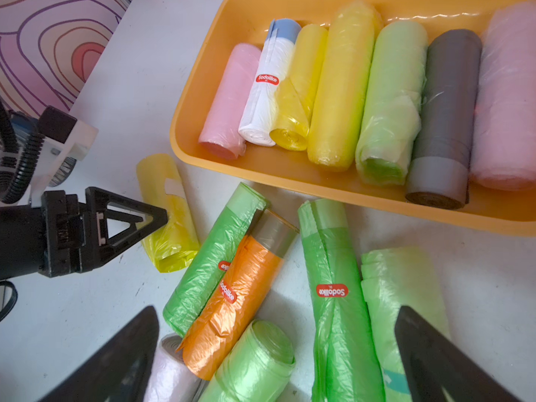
Q: From the wrist camera, does the pale green roll at column 391, row 117 show up left or right of the gripper?
A: right
Q: Say whether the arm needs to shift left or right to align with the orange roll at column 214, row 332.
A: left
Q: What is the depth gap between the gripper fingertips and the orange roll at column 214, row 332, along the approach direction only in centimetres? Digits only.
A: 8.2
Q: Suppose you drive the end effector forward by 30 cm. Would you still come up short of the pale green roll at column 391, row 117?
A: No.
